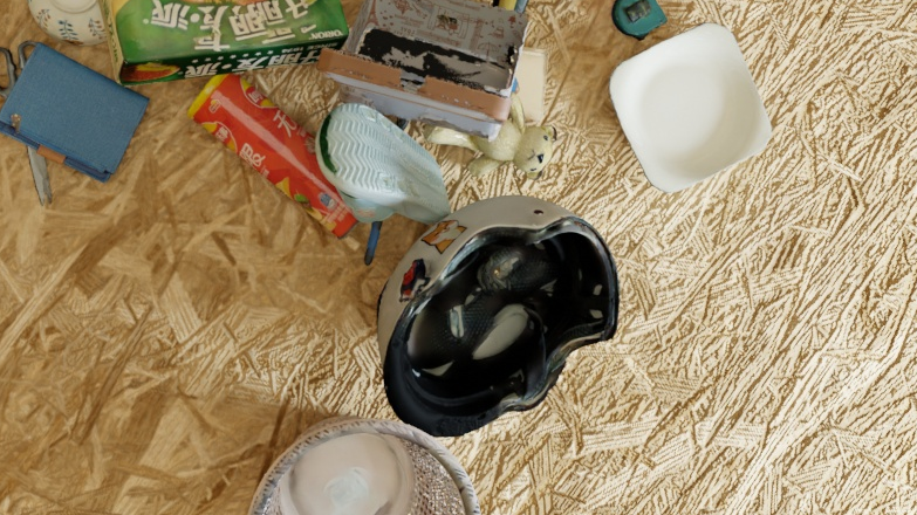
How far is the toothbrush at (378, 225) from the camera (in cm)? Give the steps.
Edge pixels: (402, 118), (368, 266)
Actual span across the line of sight: about 16.8 cm
Span in pixels = sqrt((402 - 368)^2 + (266 - 118)^2) = 152 px
Focal length: about 1070 px
Depth = focal length * actual span / span in pixels = 1070 * 16.8 / 152 = 118.3 cm
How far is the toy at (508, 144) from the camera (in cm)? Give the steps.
Edge pixels: (424, 130), (557, 137)
Actual span across the line of sight: about 14.5 cm
Span in pixels = sqrt((557 - 424)^2 + (137 - 130)^2) = 133 px
Depth = focal length * actual span / span in pixels = 1070 * 14.5 / 133 = 116.7 cm
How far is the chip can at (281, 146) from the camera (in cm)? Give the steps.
Edge pixels: (200, 90), (357, 219)
Actual span across the line of sight: about 21.7 cm
Span in pixels = sqrt((357 - 200)^2 + (219 - 90)^2) = 203 px
Depth = focal length * actual span / span in pixels = 1070 * 21.7 / 203 = 114.4 cm
